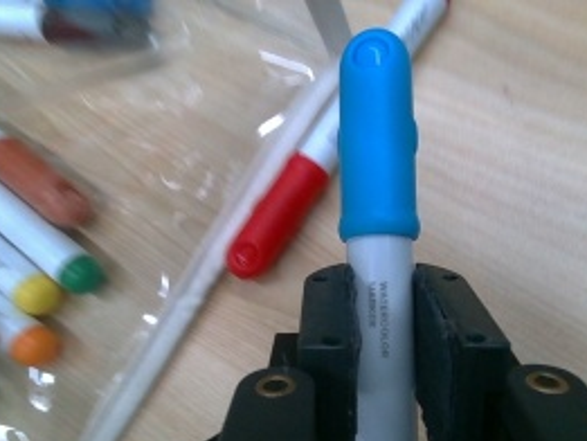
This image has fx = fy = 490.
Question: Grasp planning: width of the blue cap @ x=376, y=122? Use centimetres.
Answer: Looks like 1.8 centimetres.

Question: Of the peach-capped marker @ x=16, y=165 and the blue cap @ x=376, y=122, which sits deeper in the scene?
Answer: Looks like the peach-capped marker.

